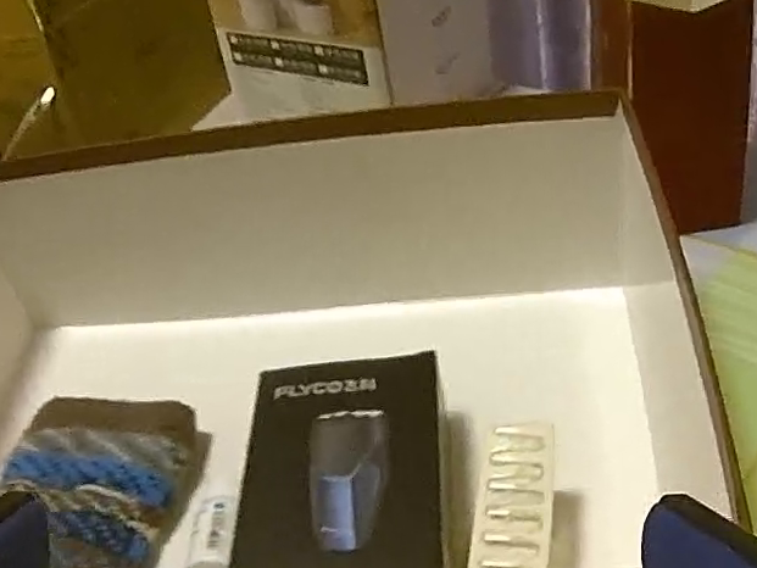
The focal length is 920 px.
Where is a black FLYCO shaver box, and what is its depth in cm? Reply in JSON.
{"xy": [345, 443], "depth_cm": 36.0}
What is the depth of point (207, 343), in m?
0.49
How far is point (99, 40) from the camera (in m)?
1.19
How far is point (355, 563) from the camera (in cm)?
31.5
